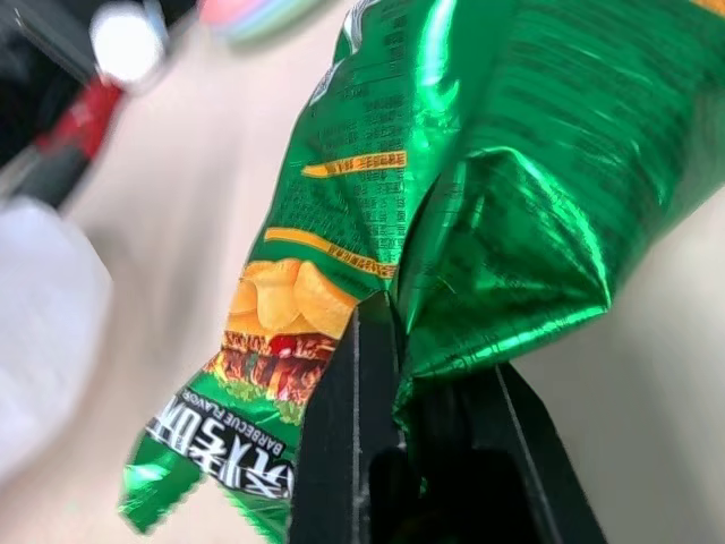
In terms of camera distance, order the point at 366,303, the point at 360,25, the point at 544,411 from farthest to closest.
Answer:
the point at 360,25
the point at 366,303
the point at 544,411

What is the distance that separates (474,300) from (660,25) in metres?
0.07

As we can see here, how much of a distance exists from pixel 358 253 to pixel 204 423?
0.177 ft

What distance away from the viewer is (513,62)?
82 mm

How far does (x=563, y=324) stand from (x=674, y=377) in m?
0.07

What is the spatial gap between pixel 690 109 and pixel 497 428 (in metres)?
0.07

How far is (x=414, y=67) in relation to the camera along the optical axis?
101 mm

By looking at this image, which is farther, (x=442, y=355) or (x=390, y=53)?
(x=390, y=53)

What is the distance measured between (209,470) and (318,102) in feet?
0.33

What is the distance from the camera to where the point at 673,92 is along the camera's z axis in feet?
0.26

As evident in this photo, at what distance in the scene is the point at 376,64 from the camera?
0.369 ft

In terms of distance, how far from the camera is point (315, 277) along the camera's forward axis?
0.351 feet

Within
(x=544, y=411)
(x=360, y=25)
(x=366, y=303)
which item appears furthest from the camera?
(x=360, y=25)

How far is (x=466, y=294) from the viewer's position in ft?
0.22

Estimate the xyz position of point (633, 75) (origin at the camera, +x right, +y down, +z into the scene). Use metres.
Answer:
(0.049, -0.035, 0.078)

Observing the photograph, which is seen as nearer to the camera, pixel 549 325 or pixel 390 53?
pixel 549 325

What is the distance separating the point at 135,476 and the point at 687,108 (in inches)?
5.63

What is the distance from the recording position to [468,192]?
0.07 meters

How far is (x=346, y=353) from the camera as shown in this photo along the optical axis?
6.6 centimetres

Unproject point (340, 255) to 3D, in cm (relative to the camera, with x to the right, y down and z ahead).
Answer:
(-0.4, -0.4, 10.5)

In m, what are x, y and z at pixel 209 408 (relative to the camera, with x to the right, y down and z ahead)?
(-0.035, 0.033, 0.106)

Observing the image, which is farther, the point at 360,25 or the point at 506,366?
the point at 360,25

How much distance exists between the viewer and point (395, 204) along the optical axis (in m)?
0.09
